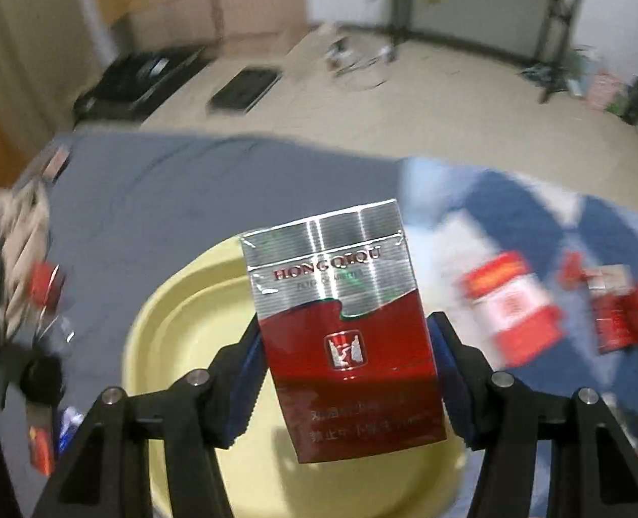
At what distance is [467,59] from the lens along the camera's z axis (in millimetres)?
1309

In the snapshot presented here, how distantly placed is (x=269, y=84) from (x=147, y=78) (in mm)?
647

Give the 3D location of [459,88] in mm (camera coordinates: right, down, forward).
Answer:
(627, -769, 1162)

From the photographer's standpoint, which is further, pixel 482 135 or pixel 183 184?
pixel 482 135

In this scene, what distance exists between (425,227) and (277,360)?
229mm

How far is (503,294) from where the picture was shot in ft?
0.727

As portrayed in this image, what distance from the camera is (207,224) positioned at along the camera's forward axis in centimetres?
32.2

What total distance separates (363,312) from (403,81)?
4.621 feet

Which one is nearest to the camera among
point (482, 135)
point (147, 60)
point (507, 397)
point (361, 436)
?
point (507, 397)

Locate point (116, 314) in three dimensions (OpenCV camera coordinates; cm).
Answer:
(-22.0, 6.3, 28.3)

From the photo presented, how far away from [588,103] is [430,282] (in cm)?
188.2

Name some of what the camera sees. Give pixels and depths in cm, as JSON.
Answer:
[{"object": "pale yellow tray", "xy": [185, 341], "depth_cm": 25.5}, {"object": "red-and-silver cigarette pack", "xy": [347, 336], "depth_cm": 9.5}]

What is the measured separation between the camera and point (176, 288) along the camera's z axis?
0.827 feet

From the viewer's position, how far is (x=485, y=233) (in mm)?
274

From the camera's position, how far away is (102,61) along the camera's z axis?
1.283 m

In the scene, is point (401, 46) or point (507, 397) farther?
point (401, 46)

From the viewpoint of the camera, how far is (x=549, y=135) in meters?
1.003

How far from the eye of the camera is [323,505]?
0.620 ft
